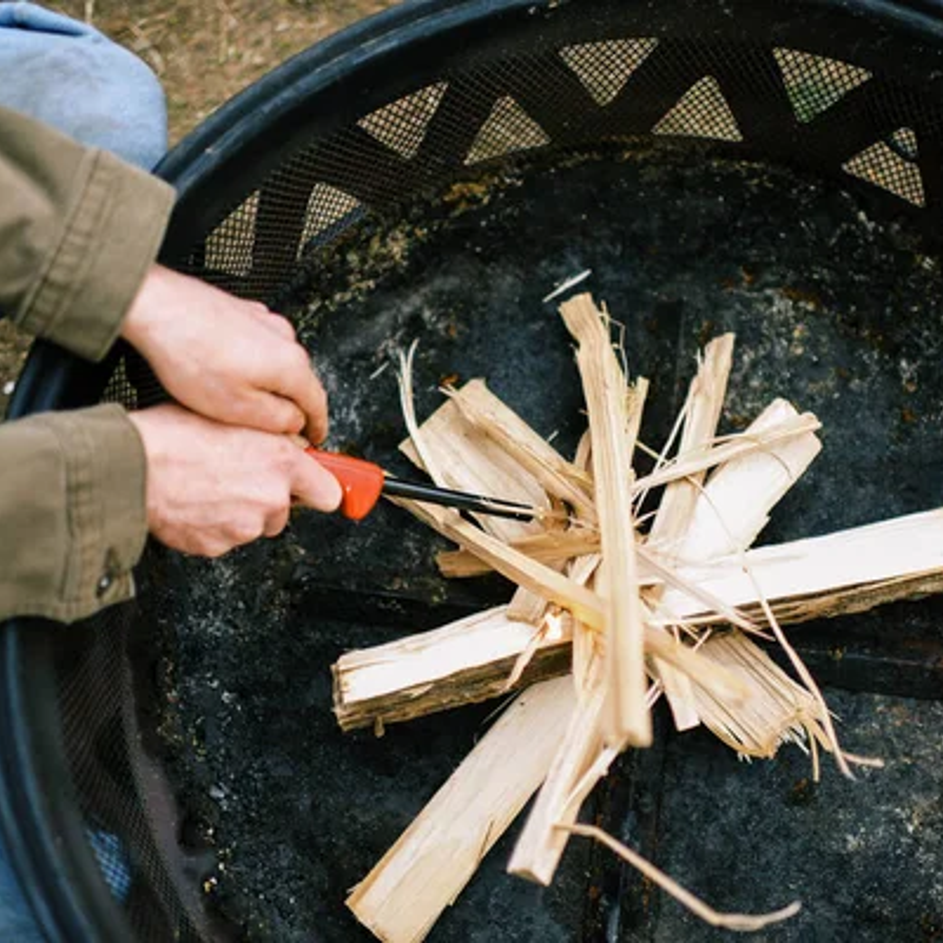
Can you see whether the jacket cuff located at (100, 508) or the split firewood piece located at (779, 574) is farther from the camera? the split firewood piece
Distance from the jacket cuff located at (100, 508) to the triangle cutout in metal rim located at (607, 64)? 43.9 centimetres
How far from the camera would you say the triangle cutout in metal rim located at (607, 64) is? 105.1 centimetres
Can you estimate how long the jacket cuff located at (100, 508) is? 10.4 centimetres
